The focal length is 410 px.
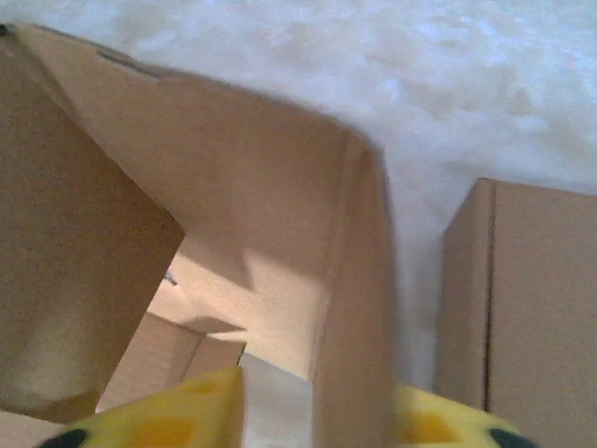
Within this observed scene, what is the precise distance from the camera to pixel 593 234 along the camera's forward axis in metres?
0.15

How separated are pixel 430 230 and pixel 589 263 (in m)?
0.07

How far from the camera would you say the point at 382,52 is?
26.3 cm

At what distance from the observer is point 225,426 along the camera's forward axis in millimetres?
68

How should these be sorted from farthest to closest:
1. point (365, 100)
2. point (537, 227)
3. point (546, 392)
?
point (365, 100), point (537, 227), point (546, 392)

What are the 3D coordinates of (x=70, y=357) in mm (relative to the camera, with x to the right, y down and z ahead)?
(-63, 37, 109)

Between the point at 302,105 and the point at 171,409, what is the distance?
20.5 centimetres

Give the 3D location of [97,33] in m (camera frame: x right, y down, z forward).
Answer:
(-0.139, -0.131, 0.278)

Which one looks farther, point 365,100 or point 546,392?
point 365,100

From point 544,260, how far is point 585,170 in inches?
4.27

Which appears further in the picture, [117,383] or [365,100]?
[365,100]

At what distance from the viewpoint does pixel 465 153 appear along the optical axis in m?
0.23

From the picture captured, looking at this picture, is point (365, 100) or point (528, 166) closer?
point (528, 166)

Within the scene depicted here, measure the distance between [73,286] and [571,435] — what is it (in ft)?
0.49

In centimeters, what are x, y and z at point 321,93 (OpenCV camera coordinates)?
(1.4, -7.9, 24.9)

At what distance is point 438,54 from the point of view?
0.26 metres

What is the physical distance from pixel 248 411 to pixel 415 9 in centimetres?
26.8

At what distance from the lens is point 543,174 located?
0.723ft

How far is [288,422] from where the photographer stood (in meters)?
0.17

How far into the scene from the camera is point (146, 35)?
276 mm

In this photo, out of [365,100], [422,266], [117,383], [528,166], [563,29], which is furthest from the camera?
[563,29]

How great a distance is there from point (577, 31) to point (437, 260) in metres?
0.19

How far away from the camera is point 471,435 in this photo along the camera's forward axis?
0.06 metres
